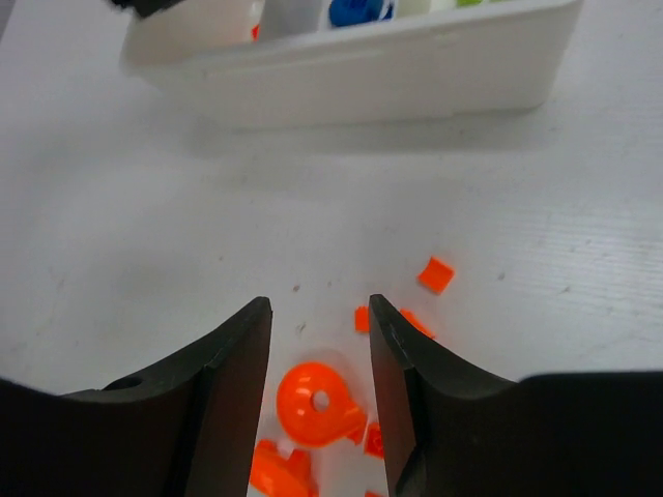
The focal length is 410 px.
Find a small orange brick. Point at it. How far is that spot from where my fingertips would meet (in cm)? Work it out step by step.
Where the fingertips would meet: pixel (319, 304), depth ~ 14.9 cm
Small orange brick: pixel (436, 276), depth ~ 23.8 cm
Ahead = object depth - fingertip depth = 23.8 - 14.9 = 8.9 cm
Right of the fingertips ~ 6.5 cm
Down from the fingertips ~ -0.4 cm
Distance = sqrt(ahead**2 + right**2 + down**2) = sqrt(8.9**2 + 6.5**2 + (-0.4)**2) = 11.0 cm
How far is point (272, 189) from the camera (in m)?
0.30
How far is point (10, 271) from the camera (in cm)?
41.9
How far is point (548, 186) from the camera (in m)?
0.23
